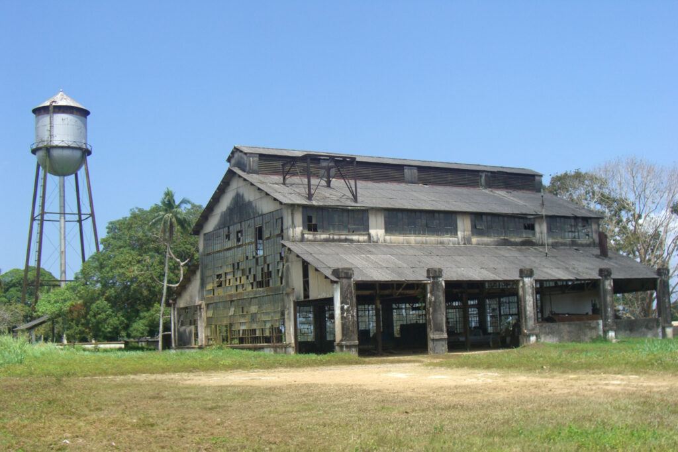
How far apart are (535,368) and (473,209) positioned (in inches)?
831

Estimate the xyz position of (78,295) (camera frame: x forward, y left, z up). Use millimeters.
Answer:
(55406, 19609, -5257)

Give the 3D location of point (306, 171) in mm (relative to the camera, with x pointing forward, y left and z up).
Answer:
(40688, 1811, 2982)

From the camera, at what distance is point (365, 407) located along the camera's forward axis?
13008mm

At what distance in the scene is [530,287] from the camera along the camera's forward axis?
1329 inches

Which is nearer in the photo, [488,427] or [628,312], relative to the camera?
[488,427]

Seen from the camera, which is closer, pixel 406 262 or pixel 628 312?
pixel 406 262

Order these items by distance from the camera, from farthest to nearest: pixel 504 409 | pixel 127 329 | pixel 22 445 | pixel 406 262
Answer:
pixel 127 329 > pixel 406 262 > pixel 504 409 > pixel 22 445

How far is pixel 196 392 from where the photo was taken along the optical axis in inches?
639

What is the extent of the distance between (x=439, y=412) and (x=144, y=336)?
46.1 meters

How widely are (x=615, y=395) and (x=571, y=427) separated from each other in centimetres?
381

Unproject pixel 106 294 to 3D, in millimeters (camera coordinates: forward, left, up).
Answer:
(52188, 16498, -4858)

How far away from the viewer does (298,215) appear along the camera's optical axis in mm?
35094

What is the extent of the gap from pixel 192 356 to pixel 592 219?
28.4 m

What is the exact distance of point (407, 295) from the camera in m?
39.8

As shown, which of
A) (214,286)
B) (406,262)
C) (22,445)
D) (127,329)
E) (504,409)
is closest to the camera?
(22,445)

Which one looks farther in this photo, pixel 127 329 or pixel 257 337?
pixel 127 329

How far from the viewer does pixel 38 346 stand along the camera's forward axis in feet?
105

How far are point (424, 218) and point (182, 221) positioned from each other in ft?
65.5

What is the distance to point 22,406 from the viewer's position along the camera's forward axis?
531 inches

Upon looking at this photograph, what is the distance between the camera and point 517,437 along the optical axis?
32.7 ft

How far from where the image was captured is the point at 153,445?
10.2 metres

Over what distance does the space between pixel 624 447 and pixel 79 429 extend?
25.8 feet
